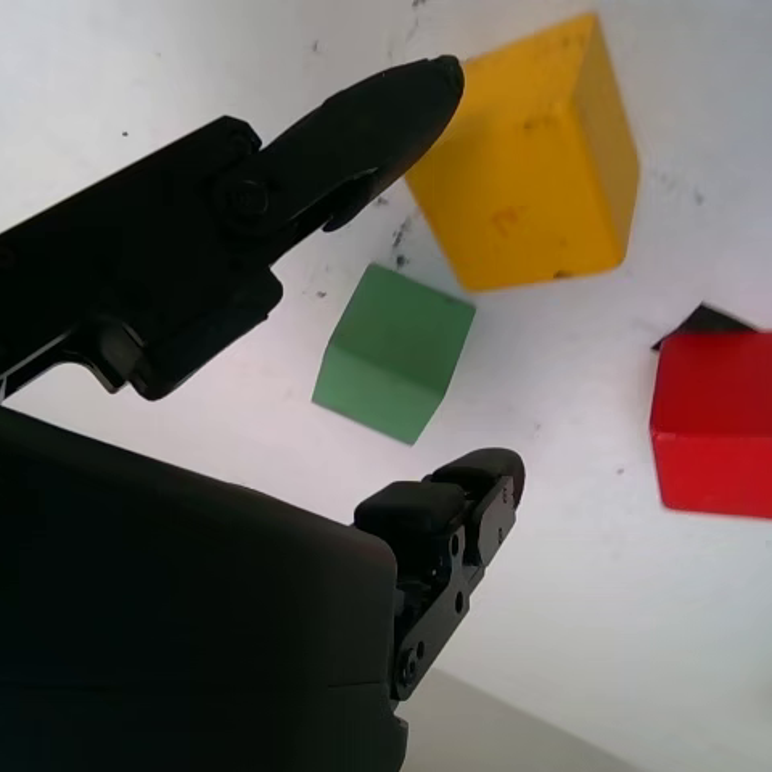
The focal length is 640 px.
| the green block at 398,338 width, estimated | 5cm |
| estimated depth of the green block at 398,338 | 25cm |
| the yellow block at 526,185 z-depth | 16cm |
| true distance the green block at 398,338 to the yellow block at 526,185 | 10cm |
